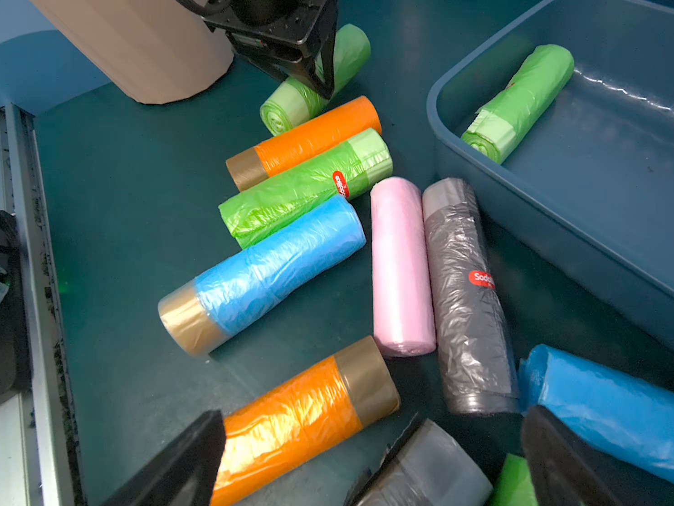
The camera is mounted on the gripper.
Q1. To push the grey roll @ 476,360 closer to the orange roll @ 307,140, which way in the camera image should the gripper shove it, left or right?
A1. left

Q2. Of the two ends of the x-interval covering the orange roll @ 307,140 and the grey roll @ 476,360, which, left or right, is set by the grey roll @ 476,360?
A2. right

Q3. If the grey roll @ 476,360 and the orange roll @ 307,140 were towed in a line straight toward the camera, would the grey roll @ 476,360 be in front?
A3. yes

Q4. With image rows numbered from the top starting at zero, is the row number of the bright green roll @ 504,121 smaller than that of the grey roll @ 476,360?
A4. yes

